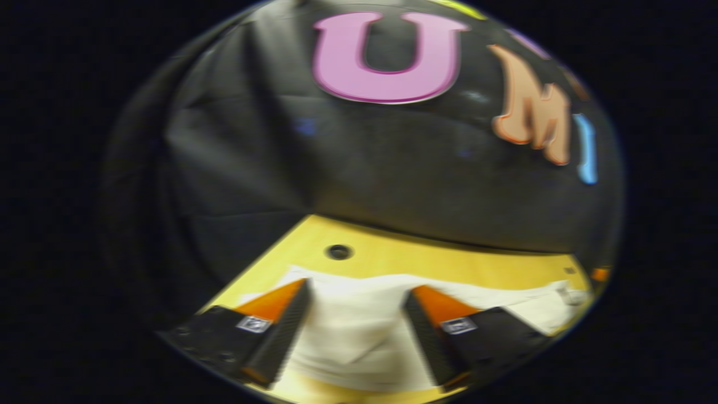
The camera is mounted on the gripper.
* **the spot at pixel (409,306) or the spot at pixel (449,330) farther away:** the spot at pixel (409,306)
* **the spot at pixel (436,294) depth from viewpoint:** 11 centimeters
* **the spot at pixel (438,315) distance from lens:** 8 centimeters
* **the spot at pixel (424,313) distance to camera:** 9 centimeters
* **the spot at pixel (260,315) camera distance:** 8 centimeters
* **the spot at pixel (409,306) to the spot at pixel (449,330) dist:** 6 centimeters
